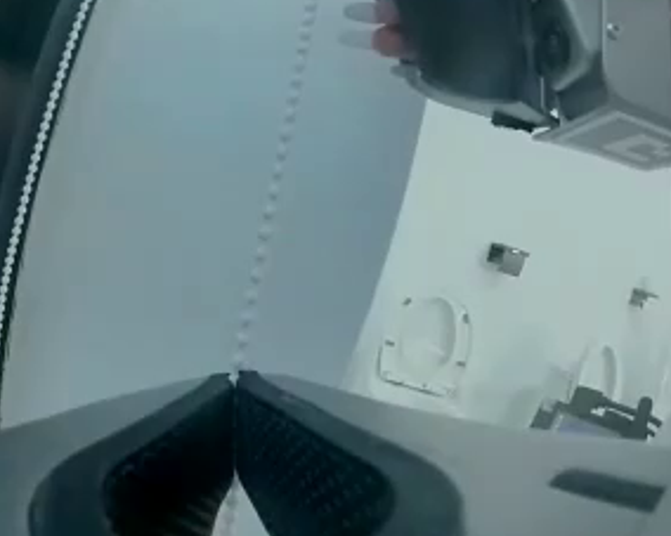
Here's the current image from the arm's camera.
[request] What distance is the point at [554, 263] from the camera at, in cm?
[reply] Looks like 188.2 centimetres.
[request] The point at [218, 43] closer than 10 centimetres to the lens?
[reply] No
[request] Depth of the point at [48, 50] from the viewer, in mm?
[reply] Approximately 135 millimetres.
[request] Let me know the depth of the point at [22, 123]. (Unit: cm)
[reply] 13.9 centimetres.
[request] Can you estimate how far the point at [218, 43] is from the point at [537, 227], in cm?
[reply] About 200.6 centimetres.
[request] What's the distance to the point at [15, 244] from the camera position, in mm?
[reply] Its depth is about 160 millimetres.
